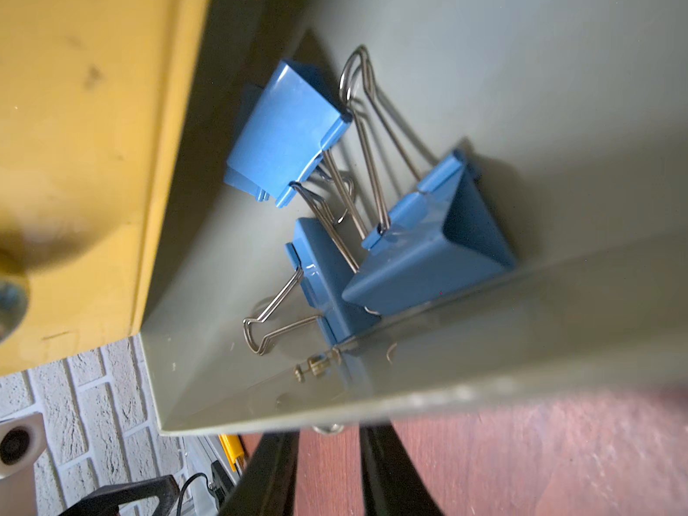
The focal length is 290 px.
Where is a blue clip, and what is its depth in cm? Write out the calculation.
Location: (297, 123)
Opposite edges: (255, 105), (320, 156)
Size in the image = √((320 - 255)² + (156 - 105)²) = 83 px
Actual size ≈ 2.9 cm
Distance = focal length × actual size / size in the image = 290 × 2.9 / 83 = 10.1 cm
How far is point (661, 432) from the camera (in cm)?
8.3
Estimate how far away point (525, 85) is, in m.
0.068
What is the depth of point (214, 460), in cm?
46.5
